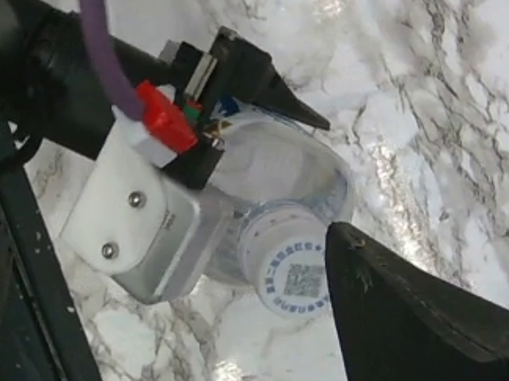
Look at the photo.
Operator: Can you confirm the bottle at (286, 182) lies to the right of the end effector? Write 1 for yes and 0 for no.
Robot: 1
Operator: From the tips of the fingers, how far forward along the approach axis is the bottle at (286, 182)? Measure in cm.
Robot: That'd be 5.5 centimeters.
